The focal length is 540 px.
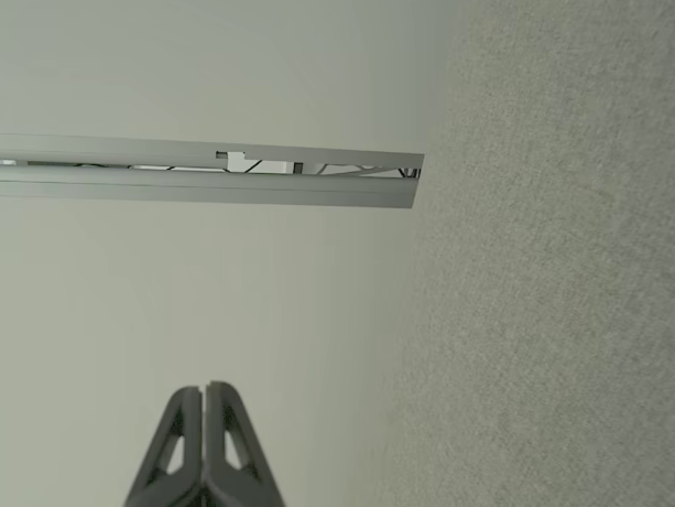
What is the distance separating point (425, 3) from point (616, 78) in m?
0.48

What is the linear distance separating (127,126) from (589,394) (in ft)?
1.91

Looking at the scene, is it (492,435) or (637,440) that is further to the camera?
(492,435)

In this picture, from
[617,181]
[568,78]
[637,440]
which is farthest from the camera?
[568,78]

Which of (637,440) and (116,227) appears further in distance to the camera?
(116,227)

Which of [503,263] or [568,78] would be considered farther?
[503,263]

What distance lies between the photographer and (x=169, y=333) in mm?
725

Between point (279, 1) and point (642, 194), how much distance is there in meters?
0.52

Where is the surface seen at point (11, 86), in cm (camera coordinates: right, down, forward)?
(-37.2, -19.9, 59.7)

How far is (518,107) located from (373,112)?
1.334 ft

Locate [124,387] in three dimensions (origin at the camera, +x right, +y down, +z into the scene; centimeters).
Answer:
(-30.6, 19.1, 73.7)

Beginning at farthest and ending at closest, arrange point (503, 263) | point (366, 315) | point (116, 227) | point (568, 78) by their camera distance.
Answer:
point (366, 315)
point (116, 227)
point (503, 263)
point (568, 78)

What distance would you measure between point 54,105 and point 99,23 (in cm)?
10.3

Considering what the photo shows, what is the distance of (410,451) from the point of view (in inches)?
14.74

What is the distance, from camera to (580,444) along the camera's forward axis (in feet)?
0.71

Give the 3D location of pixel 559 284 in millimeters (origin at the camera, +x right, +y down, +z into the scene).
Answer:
(86, 14, 244)

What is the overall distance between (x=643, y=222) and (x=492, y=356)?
100mm

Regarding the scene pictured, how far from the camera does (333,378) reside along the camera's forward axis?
795 mm

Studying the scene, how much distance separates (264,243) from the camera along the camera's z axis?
716 mm

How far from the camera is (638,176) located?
216 millimetres

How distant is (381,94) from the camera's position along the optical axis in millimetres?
691

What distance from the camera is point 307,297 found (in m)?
0.75

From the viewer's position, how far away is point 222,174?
684mm
